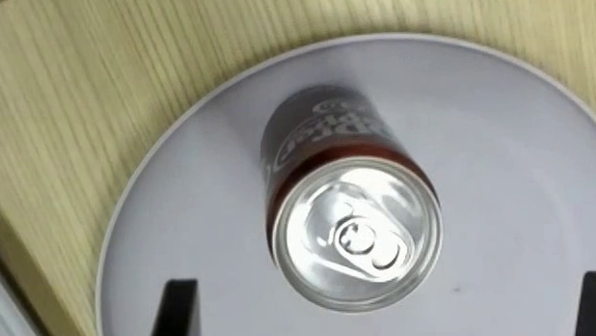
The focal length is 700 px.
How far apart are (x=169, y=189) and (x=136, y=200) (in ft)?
0.051

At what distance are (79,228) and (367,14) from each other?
16.5 cm

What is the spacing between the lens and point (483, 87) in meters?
0.315

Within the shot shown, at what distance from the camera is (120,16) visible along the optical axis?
30.2cm

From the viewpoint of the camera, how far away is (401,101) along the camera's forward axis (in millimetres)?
318

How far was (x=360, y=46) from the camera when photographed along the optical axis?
0.306m

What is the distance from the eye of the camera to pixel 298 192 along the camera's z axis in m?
0.220

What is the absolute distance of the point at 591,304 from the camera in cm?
15.4

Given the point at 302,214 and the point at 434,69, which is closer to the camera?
the point at 302,214

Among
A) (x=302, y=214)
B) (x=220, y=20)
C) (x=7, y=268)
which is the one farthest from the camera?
(x=7, y=268)

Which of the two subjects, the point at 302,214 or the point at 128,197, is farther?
the point at 128,197

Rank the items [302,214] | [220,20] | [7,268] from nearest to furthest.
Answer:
[302,214], [220,20], [7,268]

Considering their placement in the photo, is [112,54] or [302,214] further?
[112,54]

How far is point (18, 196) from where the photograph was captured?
0.322 meters

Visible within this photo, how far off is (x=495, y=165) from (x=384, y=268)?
124 millimetres

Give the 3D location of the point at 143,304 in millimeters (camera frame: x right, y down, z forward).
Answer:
(-76, 67, 336)

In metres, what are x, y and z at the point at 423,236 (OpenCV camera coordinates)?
(0.040, 0.022, 0.228)

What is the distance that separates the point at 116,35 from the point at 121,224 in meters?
0.084

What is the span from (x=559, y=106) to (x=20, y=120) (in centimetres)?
23.8

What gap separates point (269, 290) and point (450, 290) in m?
0.090

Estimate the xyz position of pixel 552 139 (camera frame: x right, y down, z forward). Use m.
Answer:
(0.113, -0.012, 0.325)

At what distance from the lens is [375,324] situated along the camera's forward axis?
1.157ft

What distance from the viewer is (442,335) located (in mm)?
357
